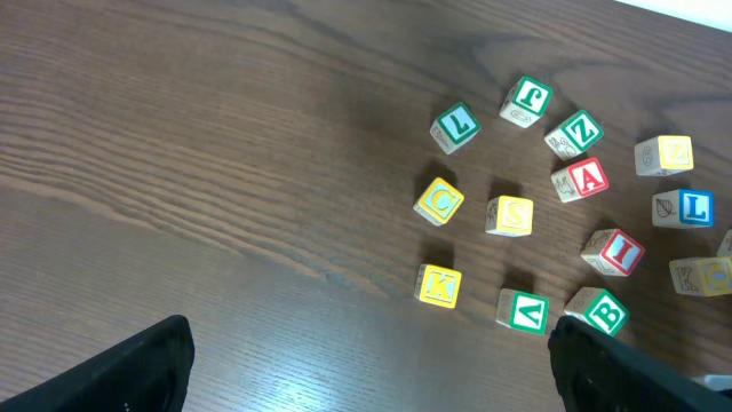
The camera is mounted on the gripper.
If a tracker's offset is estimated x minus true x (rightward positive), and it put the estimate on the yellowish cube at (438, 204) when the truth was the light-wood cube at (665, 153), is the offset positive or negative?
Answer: negative
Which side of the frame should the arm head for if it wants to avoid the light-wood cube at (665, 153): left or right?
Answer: left
